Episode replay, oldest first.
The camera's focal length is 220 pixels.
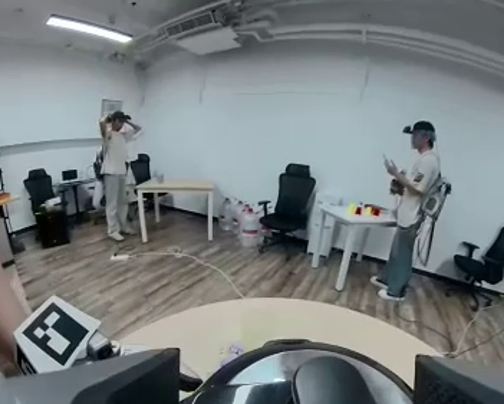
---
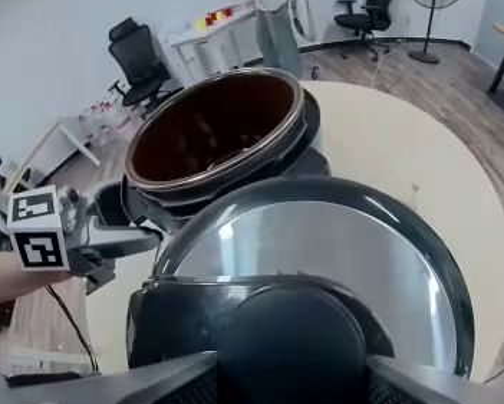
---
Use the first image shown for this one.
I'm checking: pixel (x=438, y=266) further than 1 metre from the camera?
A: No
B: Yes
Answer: B: Yes
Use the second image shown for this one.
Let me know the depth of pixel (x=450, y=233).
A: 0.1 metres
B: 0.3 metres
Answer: B: 0.3 metres
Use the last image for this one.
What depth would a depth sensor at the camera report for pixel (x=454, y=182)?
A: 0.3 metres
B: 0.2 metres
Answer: A: 0.3 metres
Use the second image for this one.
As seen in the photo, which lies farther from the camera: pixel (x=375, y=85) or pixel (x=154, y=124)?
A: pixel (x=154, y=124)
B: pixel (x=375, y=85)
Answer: B: pixel (x=375, y=85)
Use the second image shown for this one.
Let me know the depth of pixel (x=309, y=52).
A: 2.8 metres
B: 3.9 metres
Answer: A: 2.8 metres
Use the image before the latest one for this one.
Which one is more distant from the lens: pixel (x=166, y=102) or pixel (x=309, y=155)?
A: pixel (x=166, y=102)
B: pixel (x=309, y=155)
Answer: A: pixel (x=166, y=102)
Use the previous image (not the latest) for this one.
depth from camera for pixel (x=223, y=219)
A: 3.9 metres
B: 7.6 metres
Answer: A: 3.9 metres
